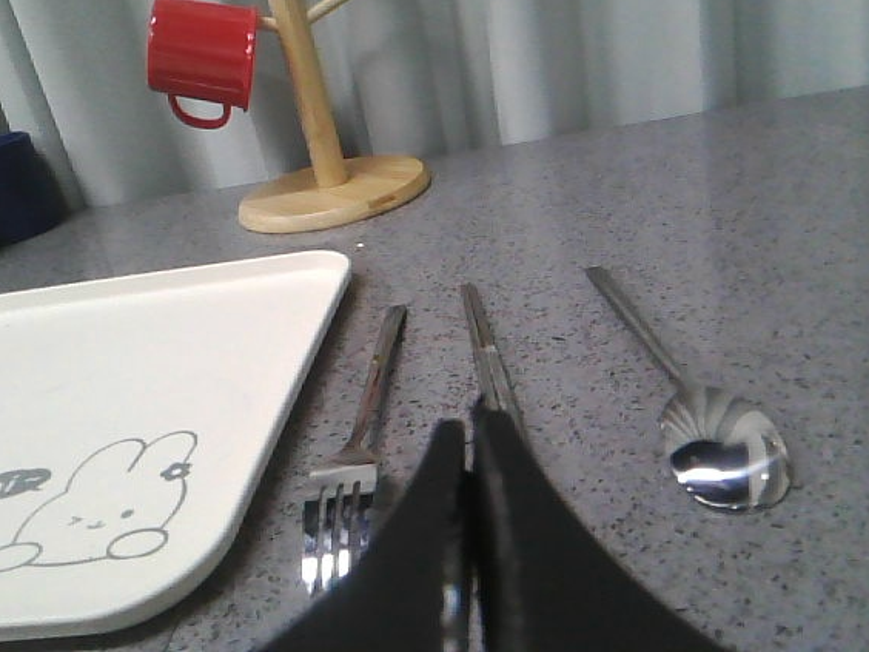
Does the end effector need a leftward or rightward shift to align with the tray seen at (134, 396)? left
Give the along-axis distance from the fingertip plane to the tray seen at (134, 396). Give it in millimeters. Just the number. 209
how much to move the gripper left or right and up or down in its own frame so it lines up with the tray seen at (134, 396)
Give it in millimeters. 154 left, then 110 down
